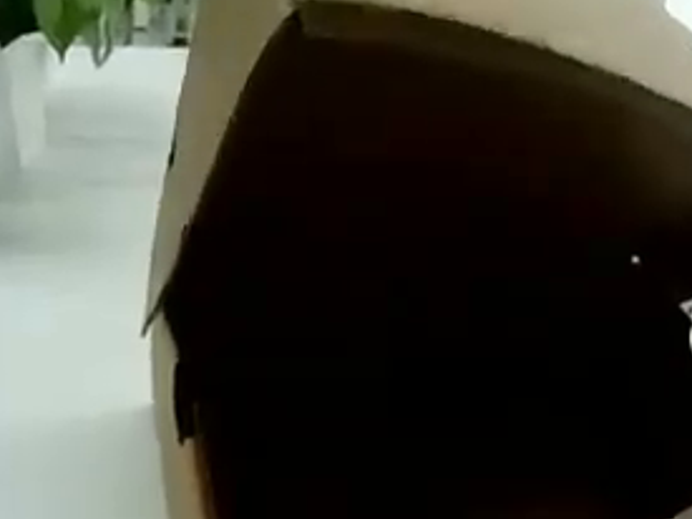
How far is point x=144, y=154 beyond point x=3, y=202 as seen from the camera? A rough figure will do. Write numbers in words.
eleven centimetres
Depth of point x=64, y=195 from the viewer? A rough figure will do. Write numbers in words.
thirty-eight centimetres
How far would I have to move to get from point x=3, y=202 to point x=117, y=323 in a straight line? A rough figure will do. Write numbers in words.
eighteen centimetres
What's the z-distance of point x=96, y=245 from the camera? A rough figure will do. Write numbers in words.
thirty-four centimetres
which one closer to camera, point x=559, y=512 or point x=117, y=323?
point x=559, y=512
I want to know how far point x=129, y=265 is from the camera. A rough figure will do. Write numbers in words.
thirty-three centimetres
